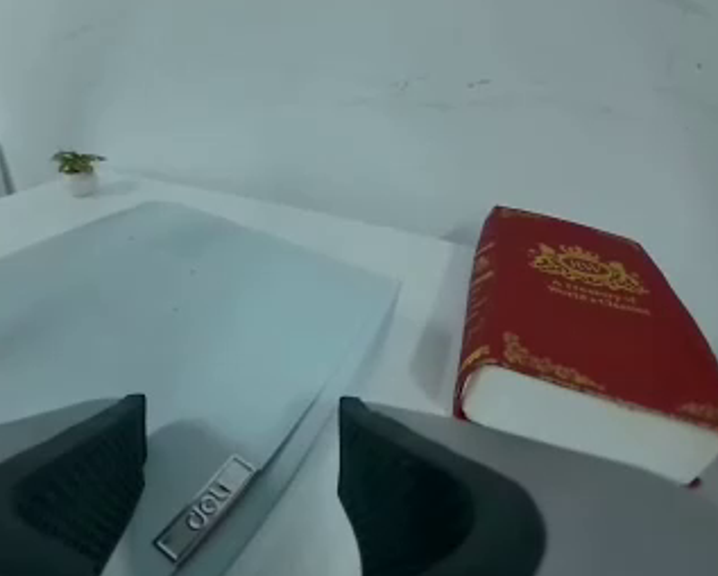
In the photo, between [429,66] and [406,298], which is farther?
[429,66]

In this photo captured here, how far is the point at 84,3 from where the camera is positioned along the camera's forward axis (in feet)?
1.20

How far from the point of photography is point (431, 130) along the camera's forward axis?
410mm

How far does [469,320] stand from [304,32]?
0.40m

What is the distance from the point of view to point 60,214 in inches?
14.40

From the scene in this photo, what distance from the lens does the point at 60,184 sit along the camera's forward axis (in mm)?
458

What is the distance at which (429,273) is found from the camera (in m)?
0.36

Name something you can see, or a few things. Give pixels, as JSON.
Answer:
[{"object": "folder", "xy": [87, 305]}]

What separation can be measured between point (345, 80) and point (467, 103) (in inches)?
6.07

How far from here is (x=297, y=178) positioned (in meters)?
0.48

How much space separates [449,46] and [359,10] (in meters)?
0.12

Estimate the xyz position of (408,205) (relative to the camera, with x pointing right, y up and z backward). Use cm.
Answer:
(7.0, 10.9, -46.7)

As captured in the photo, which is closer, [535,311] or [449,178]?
[535,311]

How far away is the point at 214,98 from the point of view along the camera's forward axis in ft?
1.44

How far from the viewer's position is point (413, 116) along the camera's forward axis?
40.6 cm

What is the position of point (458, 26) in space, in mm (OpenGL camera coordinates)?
(136, 289, -339)

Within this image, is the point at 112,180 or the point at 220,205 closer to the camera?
the point at 220,205

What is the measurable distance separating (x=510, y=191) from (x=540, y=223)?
0.08 m
